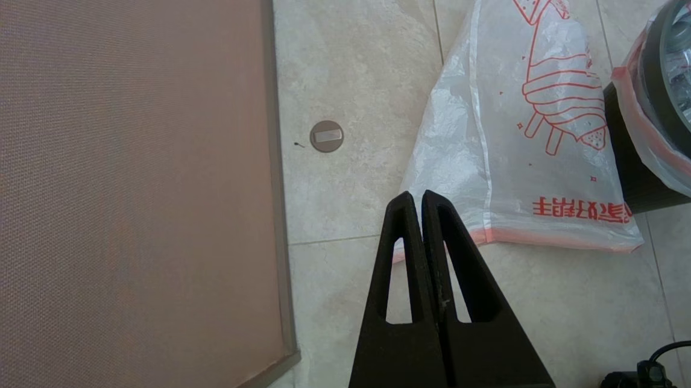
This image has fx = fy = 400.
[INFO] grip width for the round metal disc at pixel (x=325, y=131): 59 millimetres
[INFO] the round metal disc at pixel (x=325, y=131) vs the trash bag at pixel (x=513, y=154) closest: the trash bag
